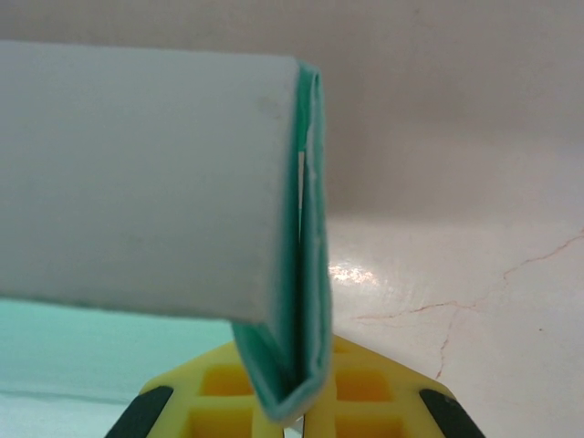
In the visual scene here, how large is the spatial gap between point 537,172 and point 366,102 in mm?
59

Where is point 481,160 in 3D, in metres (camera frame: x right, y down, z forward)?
(0.059, -0.018, 0.111)

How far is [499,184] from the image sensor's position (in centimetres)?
11.3

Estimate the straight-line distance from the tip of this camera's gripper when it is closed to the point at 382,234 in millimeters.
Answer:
51

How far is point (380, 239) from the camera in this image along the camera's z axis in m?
0.12

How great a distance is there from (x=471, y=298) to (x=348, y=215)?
5.7 centimetres

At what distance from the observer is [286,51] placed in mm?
102

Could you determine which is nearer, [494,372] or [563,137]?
[563,137]

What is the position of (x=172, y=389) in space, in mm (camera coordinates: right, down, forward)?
(-21, 30, 63)

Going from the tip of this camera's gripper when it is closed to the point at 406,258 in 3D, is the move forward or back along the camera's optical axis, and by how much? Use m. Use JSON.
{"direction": "forward", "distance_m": 0.032}

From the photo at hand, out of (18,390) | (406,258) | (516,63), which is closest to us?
(516,63)

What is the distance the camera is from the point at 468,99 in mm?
104

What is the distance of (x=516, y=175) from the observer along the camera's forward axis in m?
0.11

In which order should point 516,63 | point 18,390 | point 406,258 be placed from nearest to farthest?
point 516,63, point 406,258, point 18,390

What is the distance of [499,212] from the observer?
0.384ft

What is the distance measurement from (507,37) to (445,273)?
75 millimetres

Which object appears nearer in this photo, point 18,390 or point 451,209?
point 451,209

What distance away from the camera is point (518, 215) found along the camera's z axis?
0.384 ft

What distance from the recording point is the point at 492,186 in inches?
4.48

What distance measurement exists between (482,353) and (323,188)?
0.312ft

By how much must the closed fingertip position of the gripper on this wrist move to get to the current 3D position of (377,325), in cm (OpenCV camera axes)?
(3.2, 0.7, 4.4)

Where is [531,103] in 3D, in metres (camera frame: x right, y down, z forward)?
(0.070, -0.034, 0.103)

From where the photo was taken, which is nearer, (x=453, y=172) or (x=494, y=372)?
(x=453, y=172)

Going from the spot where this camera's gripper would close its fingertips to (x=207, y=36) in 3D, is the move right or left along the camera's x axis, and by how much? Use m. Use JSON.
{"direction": "left", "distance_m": 0.025}

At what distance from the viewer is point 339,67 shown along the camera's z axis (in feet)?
0.34
